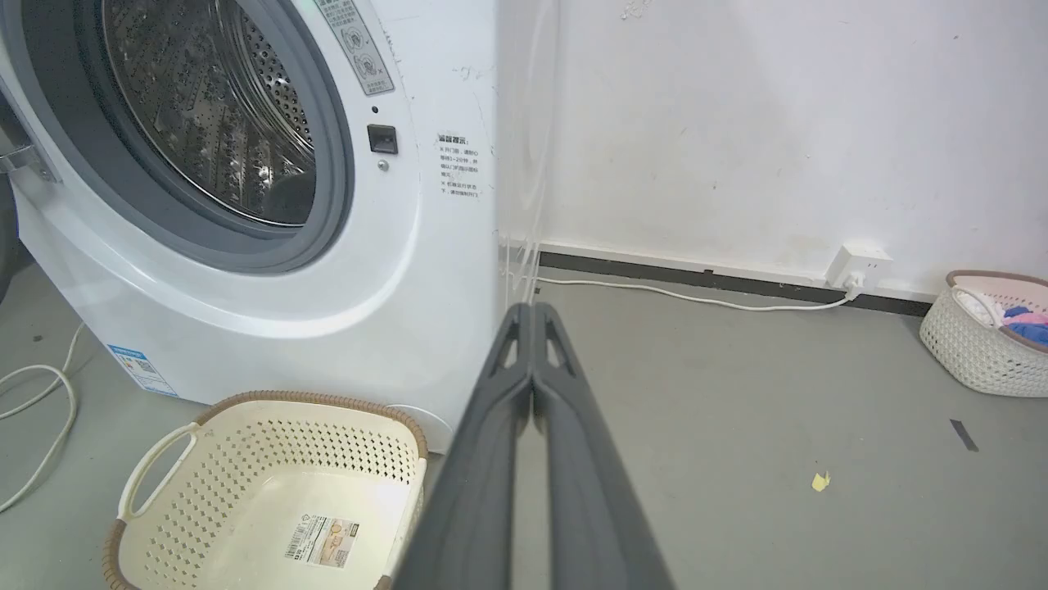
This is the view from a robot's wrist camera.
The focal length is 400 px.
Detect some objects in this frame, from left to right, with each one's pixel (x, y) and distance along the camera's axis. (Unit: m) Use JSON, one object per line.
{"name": "white washing machine", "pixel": [232, 197], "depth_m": 0.527}
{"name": "white laundry basket", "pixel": [268, 489], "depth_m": 0.554}
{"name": "white power socket", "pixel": [869, 265], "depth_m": 0.817}

